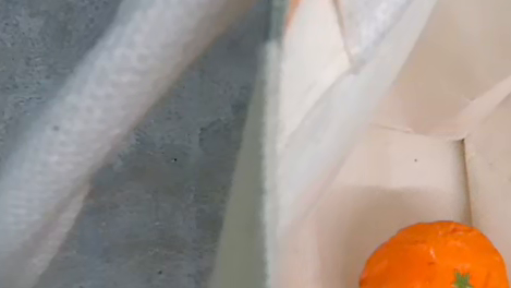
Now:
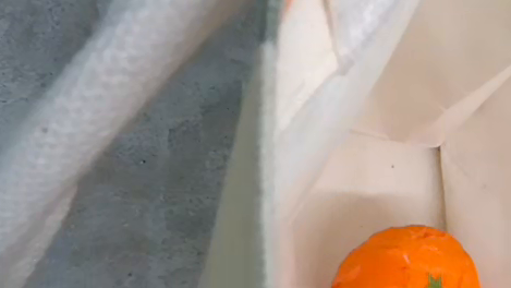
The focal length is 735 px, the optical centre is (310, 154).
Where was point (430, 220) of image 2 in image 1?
[456, 215]
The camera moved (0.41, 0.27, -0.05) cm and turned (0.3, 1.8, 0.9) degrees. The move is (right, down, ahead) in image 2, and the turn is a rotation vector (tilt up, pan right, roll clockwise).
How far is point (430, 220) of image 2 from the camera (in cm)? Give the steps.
Match in image 1: (456, 215)
Lens distortion: small
Corrected for the turn = (456, 215) rotated by (-0.3, -1.8, -0.9) degrees = (433, 216)
Parallax in y = 216 - 220 = -4 px, too small to triangulate
Depth by eye ≈ 39.3 cm
